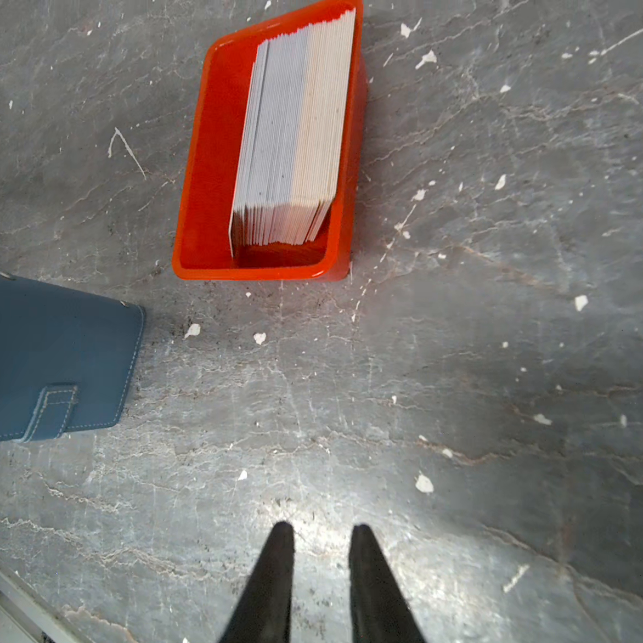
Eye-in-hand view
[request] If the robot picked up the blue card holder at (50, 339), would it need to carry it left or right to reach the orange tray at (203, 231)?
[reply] right
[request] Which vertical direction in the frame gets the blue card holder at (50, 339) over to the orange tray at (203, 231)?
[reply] up
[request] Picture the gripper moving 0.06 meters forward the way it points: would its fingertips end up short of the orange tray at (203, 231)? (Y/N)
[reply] Y
